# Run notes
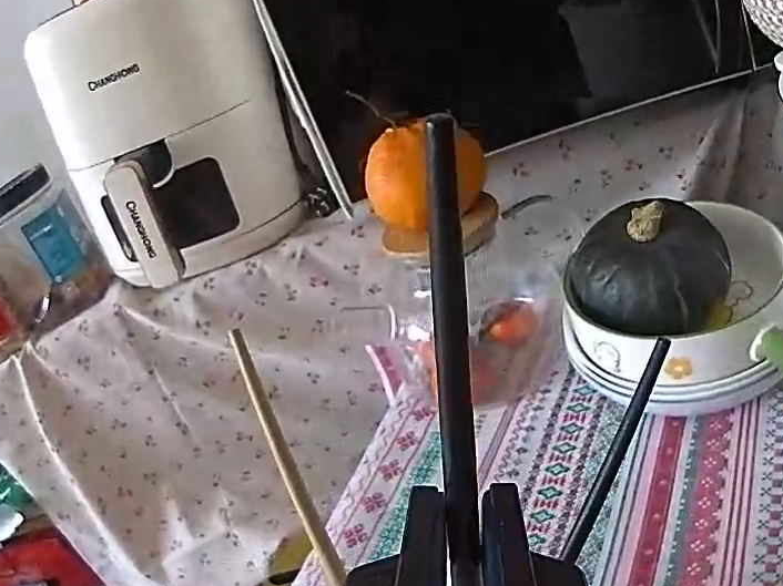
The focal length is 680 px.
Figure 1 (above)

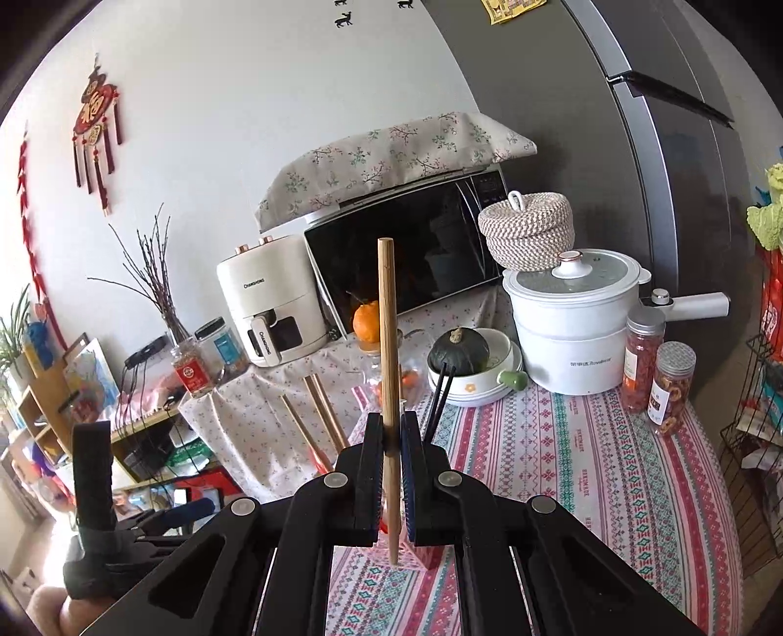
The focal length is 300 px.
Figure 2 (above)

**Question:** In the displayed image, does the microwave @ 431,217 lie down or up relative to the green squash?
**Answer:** up

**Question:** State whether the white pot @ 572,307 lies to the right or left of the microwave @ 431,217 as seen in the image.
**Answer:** right

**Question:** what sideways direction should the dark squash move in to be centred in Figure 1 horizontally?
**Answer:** left

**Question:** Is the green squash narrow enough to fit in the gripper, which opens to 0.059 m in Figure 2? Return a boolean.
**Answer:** False

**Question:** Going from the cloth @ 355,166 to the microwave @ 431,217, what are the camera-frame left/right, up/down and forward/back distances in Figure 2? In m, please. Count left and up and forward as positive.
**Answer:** -0.150, -0.076, 0.082

